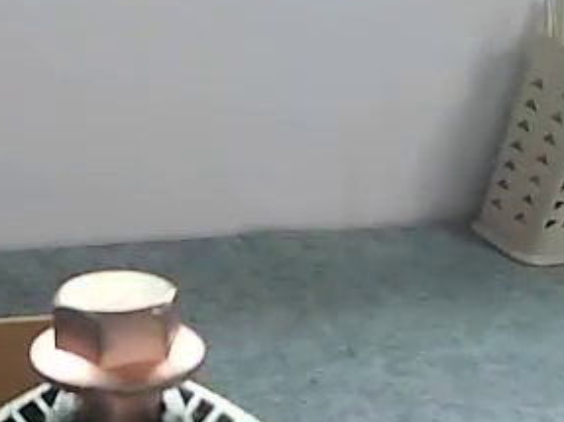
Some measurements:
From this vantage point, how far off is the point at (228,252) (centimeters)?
60.0 centimeters

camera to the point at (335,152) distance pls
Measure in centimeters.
63.4 centimeters

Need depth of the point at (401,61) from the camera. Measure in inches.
24.6 inches

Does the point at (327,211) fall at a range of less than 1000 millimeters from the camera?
yes

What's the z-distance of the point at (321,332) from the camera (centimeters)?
53.5 centimeters

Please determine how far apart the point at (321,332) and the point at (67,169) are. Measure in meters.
0.183 meters

